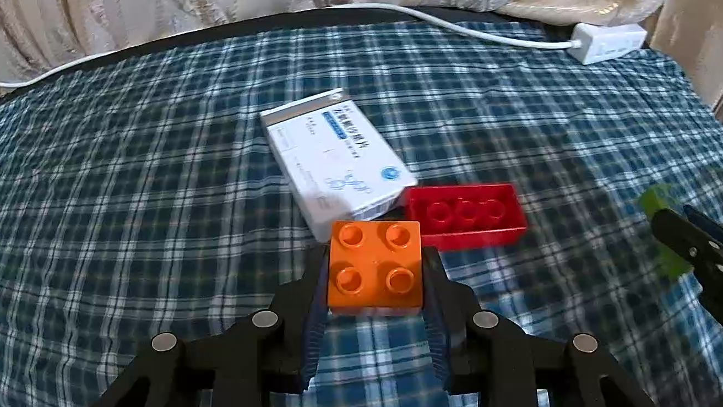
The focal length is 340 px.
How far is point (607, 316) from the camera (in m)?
0.152
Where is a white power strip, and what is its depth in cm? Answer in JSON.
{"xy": [599, 42], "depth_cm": 32.1}
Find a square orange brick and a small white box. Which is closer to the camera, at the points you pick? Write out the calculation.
Square orange brick: at (373, 256), depth: about 10.8 cm
Small white box: at (342, 172), depth: about 19.4 cm
Compare the depths: 10.8 < 19.4
Closer to the camera: square orange brick
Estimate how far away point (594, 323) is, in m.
0.151
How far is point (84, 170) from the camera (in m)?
0.211
